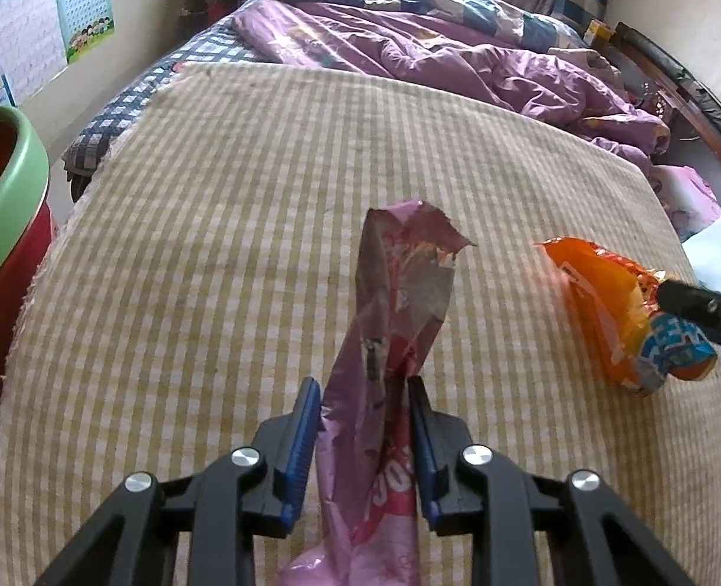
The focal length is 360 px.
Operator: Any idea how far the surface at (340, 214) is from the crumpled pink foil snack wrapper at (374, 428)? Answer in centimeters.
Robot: About 12.9 centimeters
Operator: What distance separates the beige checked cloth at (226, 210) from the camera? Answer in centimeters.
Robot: About 18.9 centimeters
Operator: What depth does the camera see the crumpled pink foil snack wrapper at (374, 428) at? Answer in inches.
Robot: About 4.2 inches
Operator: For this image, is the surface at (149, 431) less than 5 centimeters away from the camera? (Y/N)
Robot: N
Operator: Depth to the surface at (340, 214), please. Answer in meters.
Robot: About 0.202 meters
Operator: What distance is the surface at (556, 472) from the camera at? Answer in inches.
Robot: About 5.7 inches
